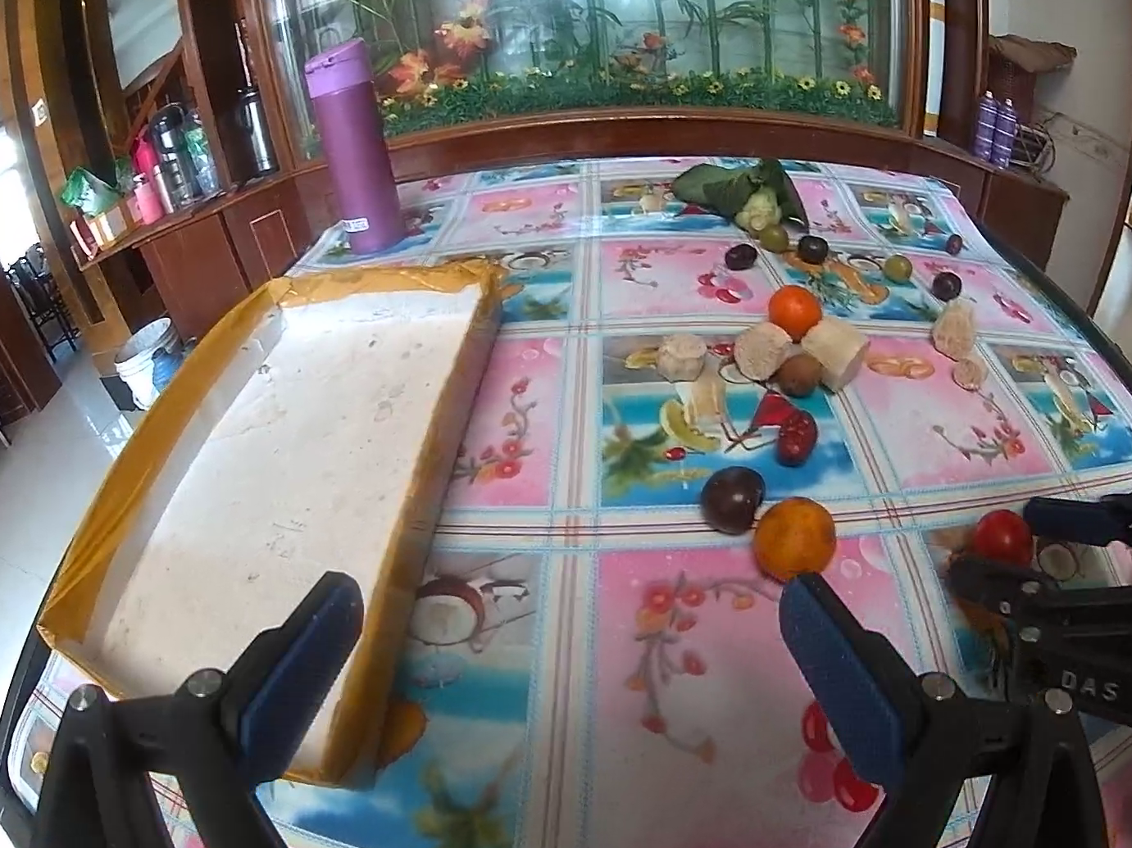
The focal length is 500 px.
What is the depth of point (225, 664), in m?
0.160
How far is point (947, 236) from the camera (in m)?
0.418
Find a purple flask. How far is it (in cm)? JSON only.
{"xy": [355, 145], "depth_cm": 38.8}
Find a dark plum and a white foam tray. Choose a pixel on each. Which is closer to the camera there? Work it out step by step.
Dark plum: at (732, 499), depth: about 18.6 cm
White foam tray: at (250, 481), depth: about 23.7 cm
Compare the depths: 18.6 < 23.7
Closer: dark plum
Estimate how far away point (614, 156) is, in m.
1.154
